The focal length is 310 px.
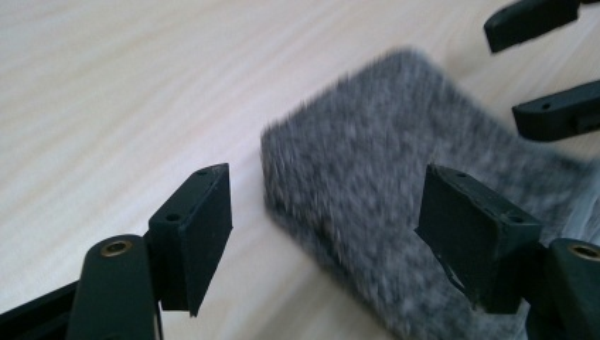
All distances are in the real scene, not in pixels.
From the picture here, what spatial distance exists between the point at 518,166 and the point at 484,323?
0.311ft

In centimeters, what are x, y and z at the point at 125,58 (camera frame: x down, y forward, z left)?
(-7.7, 21.2, 12.1)

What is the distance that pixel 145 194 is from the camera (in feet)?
0.54

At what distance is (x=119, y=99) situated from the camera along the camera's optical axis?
0.19m

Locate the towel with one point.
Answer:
(382, 176)

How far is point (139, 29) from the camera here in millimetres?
228

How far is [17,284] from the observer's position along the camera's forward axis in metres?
0.14

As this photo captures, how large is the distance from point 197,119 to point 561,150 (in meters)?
0.24

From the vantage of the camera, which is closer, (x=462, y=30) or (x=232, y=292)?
(x=232, y=292)

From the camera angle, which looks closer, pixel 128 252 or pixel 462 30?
pixel 128 252

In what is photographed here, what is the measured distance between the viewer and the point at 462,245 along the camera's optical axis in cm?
8.1

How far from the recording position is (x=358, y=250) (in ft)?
0.49

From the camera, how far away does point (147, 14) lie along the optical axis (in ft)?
0.78

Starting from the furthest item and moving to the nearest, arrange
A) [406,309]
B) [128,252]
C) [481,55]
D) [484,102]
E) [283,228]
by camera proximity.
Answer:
[481,55] → [484,102] → [283,228] → [406,309] → [128,252]

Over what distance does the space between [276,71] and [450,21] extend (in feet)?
0.53

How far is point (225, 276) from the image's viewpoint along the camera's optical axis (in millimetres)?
147

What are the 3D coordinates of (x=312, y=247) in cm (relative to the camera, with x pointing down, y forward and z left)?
(3.9, 15.6, -0.6)

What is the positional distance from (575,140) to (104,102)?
31.0cm
